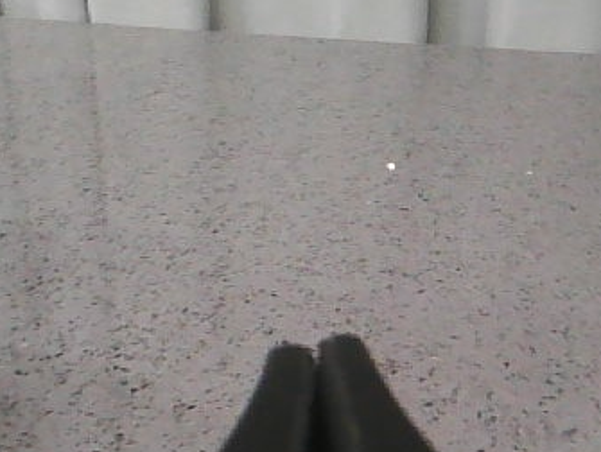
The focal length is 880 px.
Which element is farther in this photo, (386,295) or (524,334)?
(386,295)

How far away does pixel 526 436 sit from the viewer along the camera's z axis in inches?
11.71

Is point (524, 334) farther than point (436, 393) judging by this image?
Yes

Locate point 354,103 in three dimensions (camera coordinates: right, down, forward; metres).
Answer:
(0.034, -0.077, 0.548)

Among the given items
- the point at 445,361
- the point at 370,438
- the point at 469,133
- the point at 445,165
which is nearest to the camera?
the point at 370,438

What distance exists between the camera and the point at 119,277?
0.380 meters

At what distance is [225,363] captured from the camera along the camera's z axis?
0.332 metres

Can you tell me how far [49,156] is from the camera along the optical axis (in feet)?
1.581

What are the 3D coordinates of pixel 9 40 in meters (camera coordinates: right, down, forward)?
(-0.214, -0.137, 0.646)

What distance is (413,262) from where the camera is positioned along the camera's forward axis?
0.389 m

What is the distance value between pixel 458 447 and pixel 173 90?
1.123 ft

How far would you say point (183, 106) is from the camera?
0.542m

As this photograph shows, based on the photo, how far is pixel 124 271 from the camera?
0.384 m

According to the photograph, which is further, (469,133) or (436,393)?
(469,133)

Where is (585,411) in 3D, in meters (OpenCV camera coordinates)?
(0.099, 0.064, 0.308)

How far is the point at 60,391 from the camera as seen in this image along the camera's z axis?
1.045 ft

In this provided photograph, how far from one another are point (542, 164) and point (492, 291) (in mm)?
130

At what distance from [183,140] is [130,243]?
0.367 ft

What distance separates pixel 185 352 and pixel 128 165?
166 mm

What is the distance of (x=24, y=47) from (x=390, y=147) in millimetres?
300

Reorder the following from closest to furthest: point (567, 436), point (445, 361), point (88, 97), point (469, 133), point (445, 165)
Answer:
1. point (567, 436)
2. point (445, 361)
3. point (445, 165)
4. point (469, 133)
5. point (88, 97)

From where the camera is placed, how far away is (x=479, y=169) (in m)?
0.469
